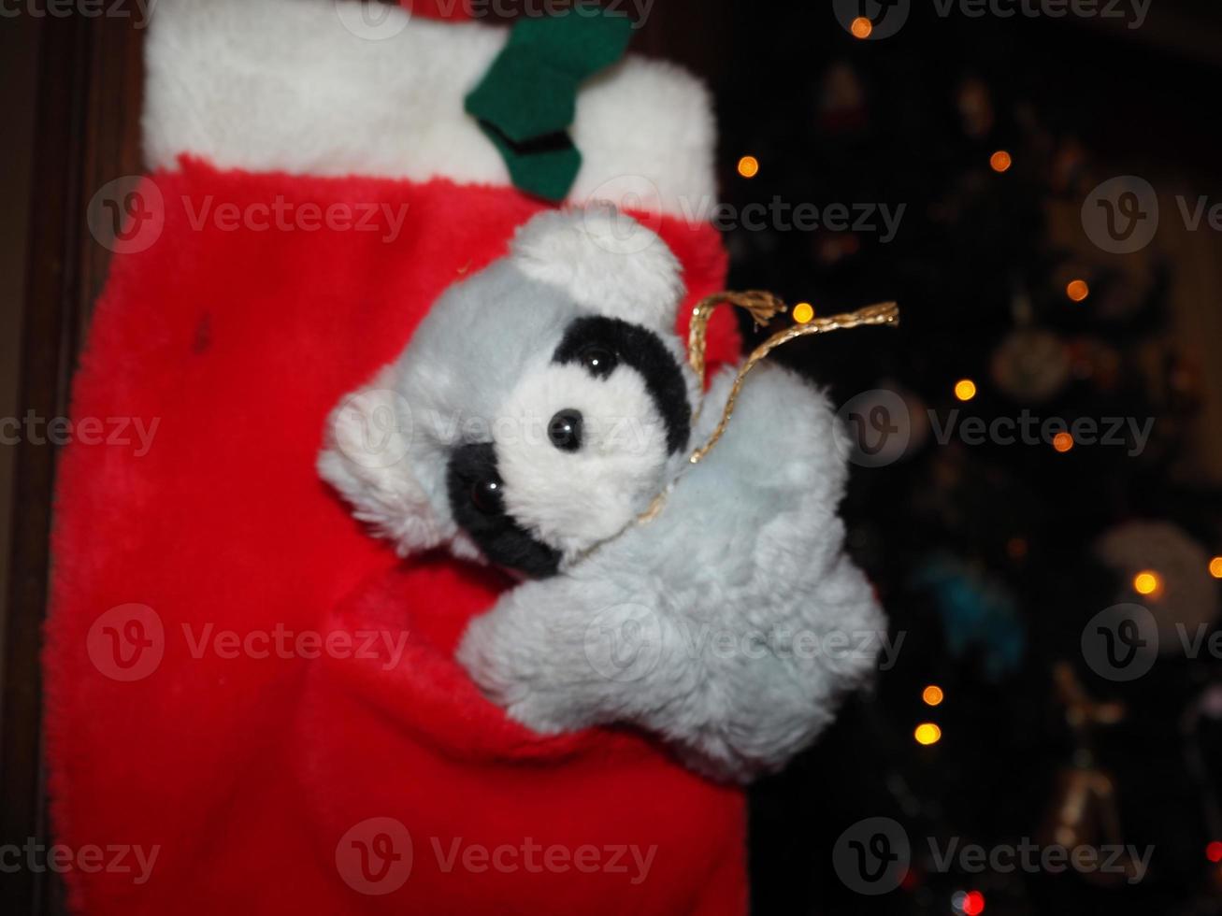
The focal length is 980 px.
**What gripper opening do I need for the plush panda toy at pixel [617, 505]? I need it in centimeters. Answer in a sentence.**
From the image, the width of the plush panda toy at pixel [617, 505] is estimated at 9.3 centimeters.

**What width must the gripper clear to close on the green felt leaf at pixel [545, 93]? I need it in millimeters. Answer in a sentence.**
In reality, the green felt leaf at pixel [545, 93] is 24 millimeters wide.

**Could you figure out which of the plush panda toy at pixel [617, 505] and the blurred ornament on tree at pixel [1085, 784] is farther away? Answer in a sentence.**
From the camera's viewpoint, the farther of the plush panda toy at pixel [617, 505] and the blurred ornament on tree at pixel [1085, 784] is the blurred ornament on tree.

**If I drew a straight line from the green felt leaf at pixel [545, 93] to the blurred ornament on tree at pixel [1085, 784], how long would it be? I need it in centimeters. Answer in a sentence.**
The distance separating the green felt leaf at pixel [545, 93] and the blurred ornament on tree at pixel [1085, 784] is roughly 39.1 centimeters.

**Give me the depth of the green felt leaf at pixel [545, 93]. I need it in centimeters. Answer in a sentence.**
The distance from the camera to the green felt leaf at pixel [545, 93] is 25.6 centimeters.

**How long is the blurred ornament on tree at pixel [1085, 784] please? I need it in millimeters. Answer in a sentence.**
The longest visible dimension of the blurred ornament on tree at pixel [1085, 784] is 102 millimeters.

